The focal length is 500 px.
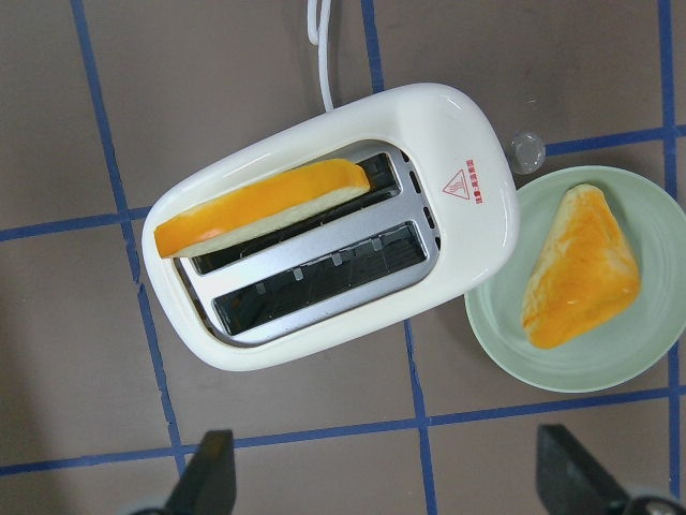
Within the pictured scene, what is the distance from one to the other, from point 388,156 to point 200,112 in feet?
0.737

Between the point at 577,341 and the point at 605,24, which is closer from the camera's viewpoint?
the point at 605,24

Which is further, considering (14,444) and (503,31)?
(14,444)

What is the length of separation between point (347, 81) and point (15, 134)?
0.989ft

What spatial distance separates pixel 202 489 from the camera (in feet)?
0.377

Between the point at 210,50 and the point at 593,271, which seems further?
the point at 210,50

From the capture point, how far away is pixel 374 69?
1.379ft

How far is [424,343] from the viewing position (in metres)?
0.468

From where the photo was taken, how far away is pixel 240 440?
0.498 metres

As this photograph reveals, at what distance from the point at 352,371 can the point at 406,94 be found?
11.27 inches

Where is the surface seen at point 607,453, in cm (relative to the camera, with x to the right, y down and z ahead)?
(25.5, 19.0, 48.3)

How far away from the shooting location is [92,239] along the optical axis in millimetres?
463

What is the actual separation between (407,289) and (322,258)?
0.178 ft

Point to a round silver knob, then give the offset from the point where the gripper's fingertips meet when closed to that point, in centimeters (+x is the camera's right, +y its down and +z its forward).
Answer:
[526,151], offset (9.6, -12.0, 13.5)

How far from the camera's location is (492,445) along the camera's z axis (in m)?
0.486

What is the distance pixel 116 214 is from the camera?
456mm

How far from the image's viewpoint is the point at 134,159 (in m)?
0.445

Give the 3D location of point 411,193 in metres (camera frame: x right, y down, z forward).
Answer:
(0.038, -0.036, 0.285)
